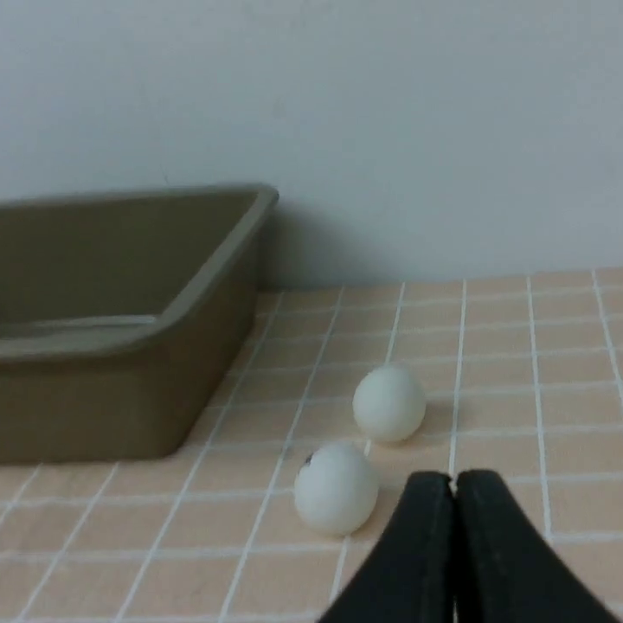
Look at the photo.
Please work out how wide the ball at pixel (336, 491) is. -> 4.0 cm.
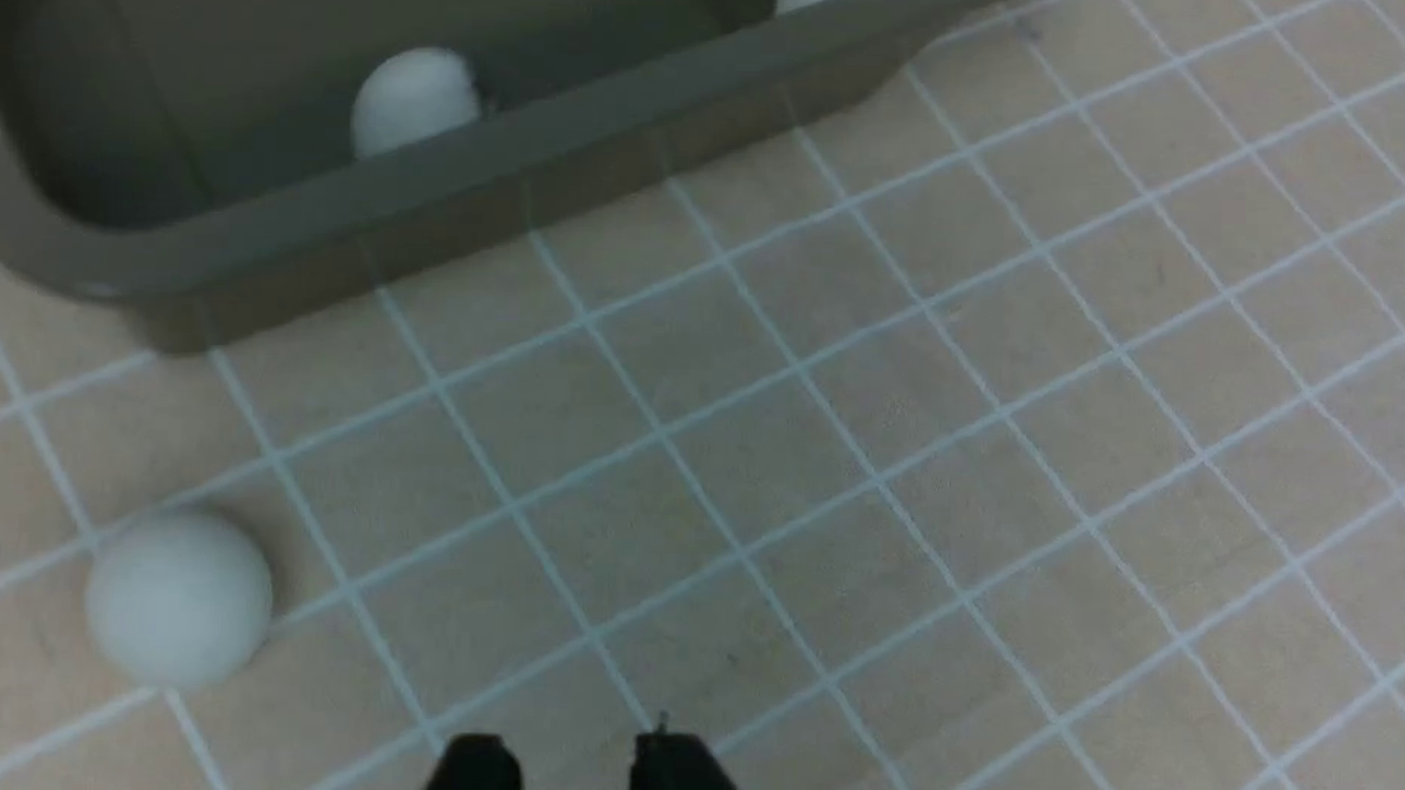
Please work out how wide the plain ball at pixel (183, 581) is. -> 3.9 cm.
